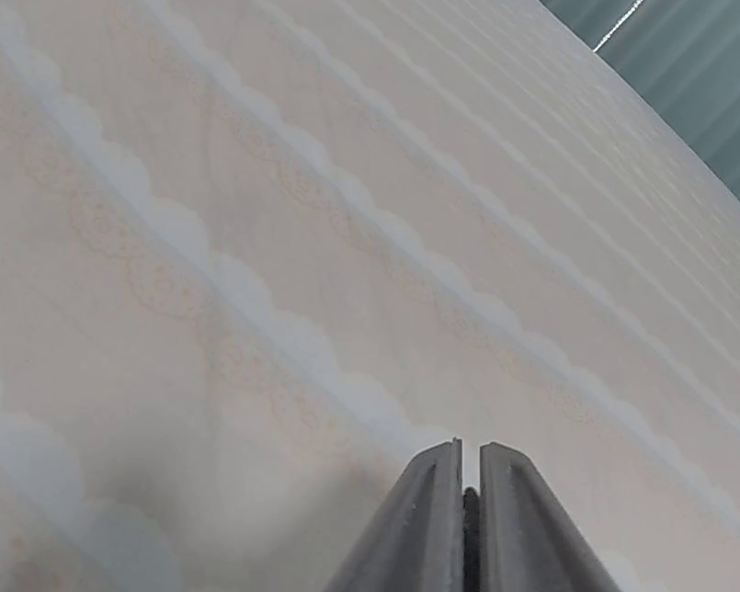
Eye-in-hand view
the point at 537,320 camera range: 22.3 cm
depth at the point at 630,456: 19.9 cm
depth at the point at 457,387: 17.6 cm
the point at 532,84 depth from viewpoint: 45.3 cm
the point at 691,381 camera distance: 26.5 cm
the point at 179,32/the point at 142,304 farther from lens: the point at 179,32
